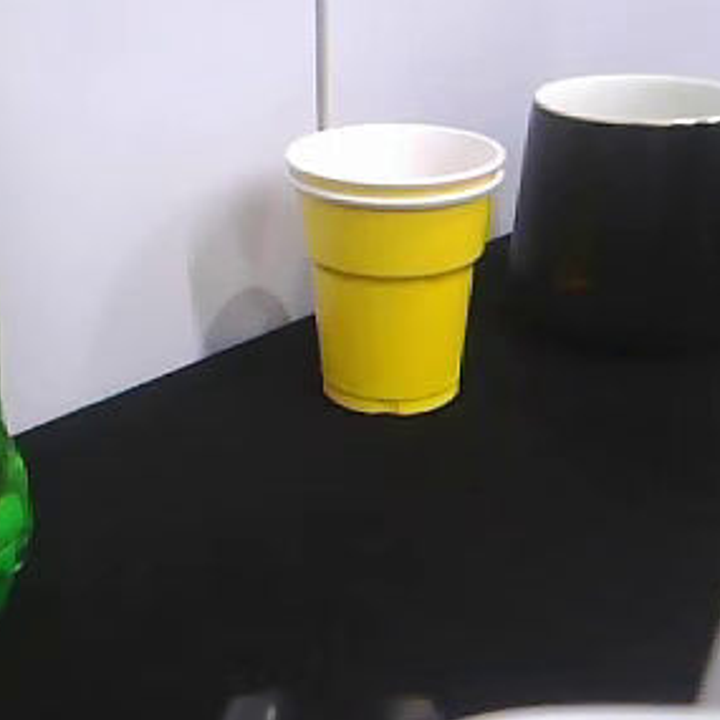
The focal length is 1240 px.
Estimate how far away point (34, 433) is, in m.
0.409
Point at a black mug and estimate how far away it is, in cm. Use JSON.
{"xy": [632, 243], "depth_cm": 44.6}
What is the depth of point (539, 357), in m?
0.462
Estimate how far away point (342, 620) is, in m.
0.314
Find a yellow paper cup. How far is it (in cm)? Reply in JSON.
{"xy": [395, 193], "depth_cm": 37.9}
